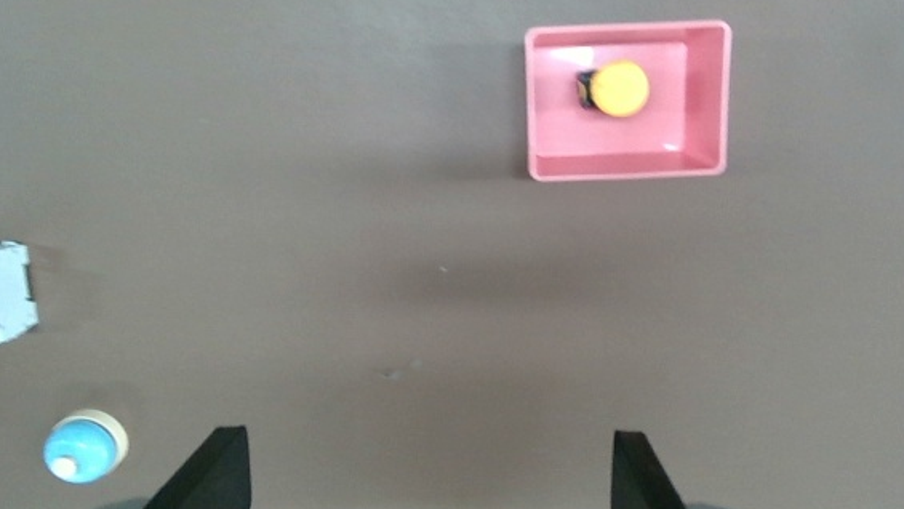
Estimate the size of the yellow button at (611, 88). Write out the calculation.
Physical size ≈ 4.0 cm
Edge pixels: (591, 88), (648, 88)
Size in pixels = 648 − 591 = 57 px
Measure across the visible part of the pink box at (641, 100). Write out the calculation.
Physical size ≈ 15.4 cm
Edge pixels: (528, 103), (727, 98)
Size in pixels = √((727 − 528)² + (103 − 98)²) = 199 px
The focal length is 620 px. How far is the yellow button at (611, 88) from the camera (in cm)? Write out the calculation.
Distance = focal length × physical size ÷ size in pixels = 620 × 4.0 ÷ 57 = 43.5 cm
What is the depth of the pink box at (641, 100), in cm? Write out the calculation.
Distance = focal length × physical size ÷ size in pixels = 620 × 15.4 ÷ 199 = 48.0 cm
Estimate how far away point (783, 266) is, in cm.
54.7
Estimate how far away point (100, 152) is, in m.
0.521
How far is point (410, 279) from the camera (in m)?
0.547
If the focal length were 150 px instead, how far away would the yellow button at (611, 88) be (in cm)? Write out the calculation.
Distance = focal length × physical size ÷ size in pixels = 150 × 4.0 ÷ 57 = 10.5 cm
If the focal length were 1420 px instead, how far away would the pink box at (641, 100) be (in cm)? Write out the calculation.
Distance = focal length × physical size ÷ size in pixels = 1420 × 15.4 ÷ 199 = 109.9 cm
